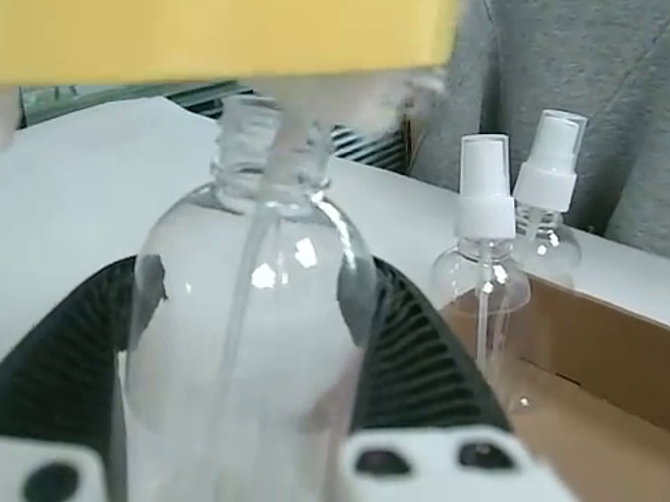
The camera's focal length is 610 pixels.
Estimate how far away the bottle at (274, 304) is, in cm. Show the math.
Physical size ~ 4.3 cm
Endpoints: (133, 291), (372, 314)
Size in the image = sqrt((372 - 133)**2 + (314 - 291)**2) = 240 px
Distance = focal length * physical size / size in the image = 610 * 4.3 / 240 = 10.9 cm
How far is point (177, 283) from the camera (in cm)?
10.5
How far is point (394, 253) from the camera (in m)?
0.454
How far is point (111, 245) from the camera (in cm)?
46.5
